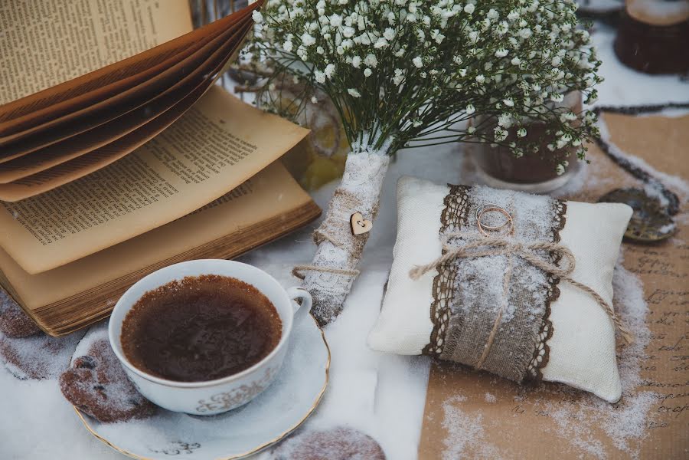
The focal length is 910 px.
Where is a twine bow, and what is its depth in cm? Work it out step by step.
Pixel: (524, 253)
Edges: (442, 241), (631, 334)
Apparent size = sqrt((631 - 442)**2 + (334 - 241)**2) = 211 px
Real size ~ 11.6 cm
Depth = focal length * real size / apparent size = 910 * 11.6 / 211 = 50.0 cm
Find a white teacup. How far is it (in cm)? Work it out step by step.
Pixel: (223, 386)
Edges: (132, 382), (305, 291)
Apparent size = sqrt((305 - 132)**2 + (382 - 291)**2) = 195 px
Real size ~ 9.8 cm
Depth = focal length * real size / apparent size = 910 * 9.8 / 195 = 45.7 cm
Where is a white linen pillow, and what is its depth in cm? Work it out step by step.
Pixel: (568, 310)
Edges: (393, 253), (609, 303)
Apparent size = sqrt((609 - 393)**2 + (303 - 253)**2) = 222 px
Real size ~ 12.2 cm
Depth = focal length * real size / apparent size = 910 * 12.2 / 222 = 50.0 cm
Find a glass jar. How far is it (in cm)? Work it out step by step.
Pixel: (527, 164)
Edges: (480, 179), (575, 147)
Apparent size = sqrt((575 - 480)**2 + (179 - 147)**2) = 100 px
Real size ~ 6.8 cm
Depth = focal length * real size / apparent size = 910 * 6.8 / 100 = 61.9 cm
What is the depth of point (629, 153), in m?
0.664
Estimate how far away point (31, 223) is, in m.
0.518
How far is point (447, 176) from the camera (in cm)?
64.7
